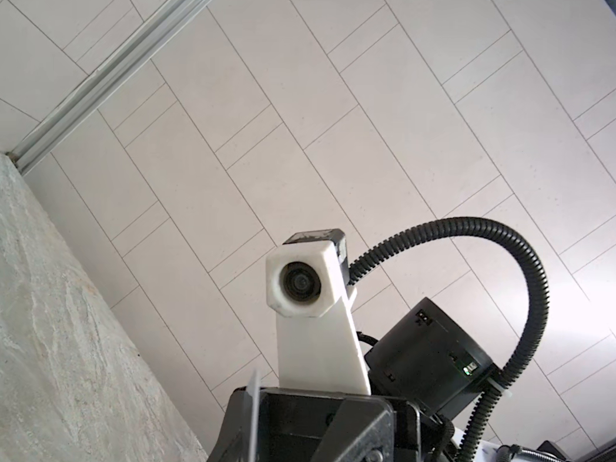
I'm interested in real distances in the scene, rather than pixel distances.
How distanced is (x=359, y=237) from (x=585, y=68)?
1.443 feet

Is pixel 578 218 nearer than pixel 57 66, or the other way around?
pixel 57 66

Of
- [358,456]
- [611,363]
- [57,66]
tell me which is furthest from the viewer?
[611,363]

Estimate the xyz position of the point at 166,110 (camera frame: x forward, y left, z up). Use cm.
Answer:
(74.5, 27.0, 20.7)

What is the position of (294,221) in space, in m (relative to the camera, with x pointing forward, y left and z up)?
(0.743, 0.031, 0.012)

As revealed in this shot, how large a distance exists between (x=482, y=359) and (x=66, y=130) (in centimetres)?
78.6

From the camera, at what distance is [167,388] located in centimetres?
69.2

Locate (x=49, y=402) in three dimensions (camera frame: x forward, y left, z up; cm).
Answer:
(37.8, 28.9, -17.7)

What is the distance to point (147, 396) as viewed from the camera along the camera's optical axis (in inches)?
22.47

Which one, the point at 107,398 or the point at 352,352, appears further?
the point at 107,398

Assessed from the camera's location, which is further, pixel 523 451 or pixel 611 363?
pixel 611 363

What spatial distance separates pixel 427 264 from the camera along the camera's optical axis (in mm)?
751

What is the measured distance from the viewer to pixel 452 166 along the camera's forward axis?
30.10 inches

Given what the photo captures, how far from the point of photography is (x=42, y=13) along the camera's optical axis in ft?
1.829

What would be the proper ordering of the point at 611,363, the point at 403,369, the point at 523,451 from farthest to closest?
the point at 611,363
the point at 523,451
the point at 403,369

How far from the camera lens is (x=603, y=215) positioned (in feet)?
2.532

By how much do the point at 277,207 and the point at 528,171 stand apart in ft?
1.413

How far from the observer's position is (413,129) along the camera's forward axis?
2.513 feet

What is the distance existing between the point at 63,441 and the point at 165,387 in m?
0.336

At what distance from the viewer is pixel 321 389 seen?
219 mm

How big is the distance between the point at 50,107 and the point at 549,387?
3.315 feet

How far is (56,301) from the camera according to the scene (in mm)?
511

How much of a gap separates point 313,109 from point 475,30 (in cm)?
29.1
